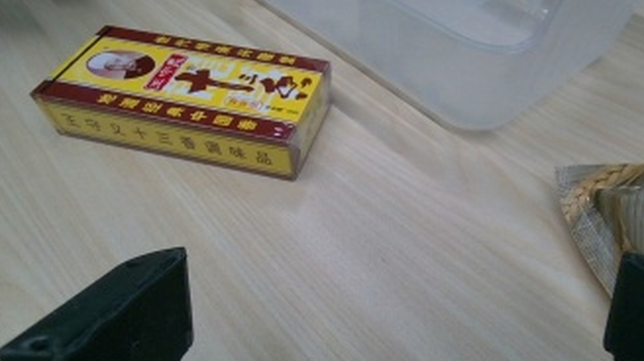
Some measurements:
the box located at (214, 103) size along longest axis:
4.8 in
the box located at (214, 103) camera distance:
7.2 in
